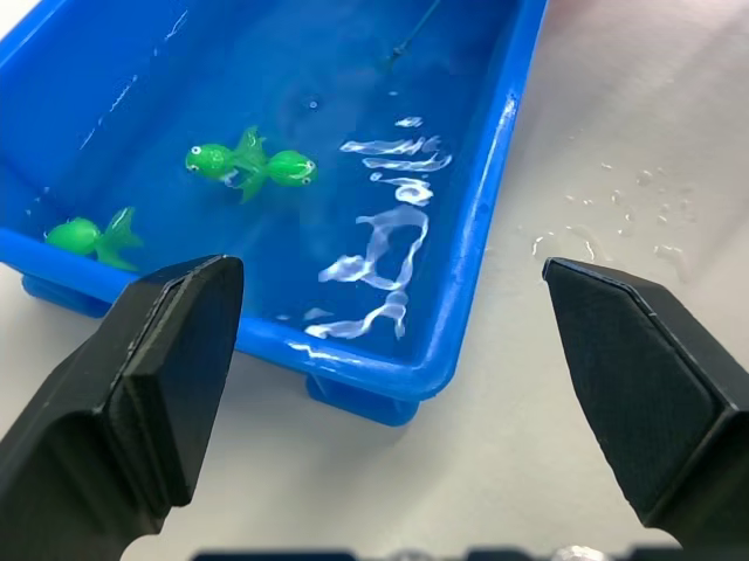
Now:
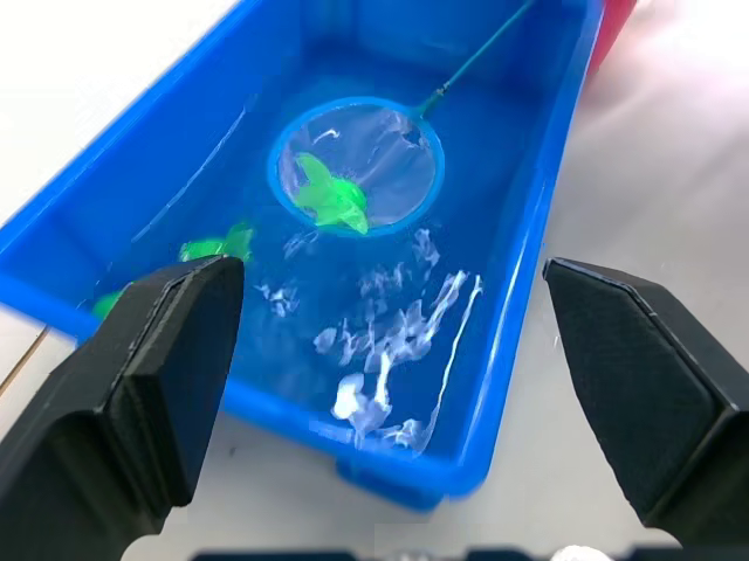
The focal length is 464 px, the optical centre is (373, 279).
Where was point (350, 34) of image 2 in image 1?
out of view
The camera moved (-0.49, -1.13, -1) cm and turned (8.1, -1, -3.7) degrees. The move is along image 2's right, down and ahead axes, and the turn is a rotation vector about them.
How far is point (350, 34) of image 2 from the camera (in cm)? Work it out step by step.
Same point in image 1: out of view, so can't triangulate
Estimated depth: about 29.3 cm
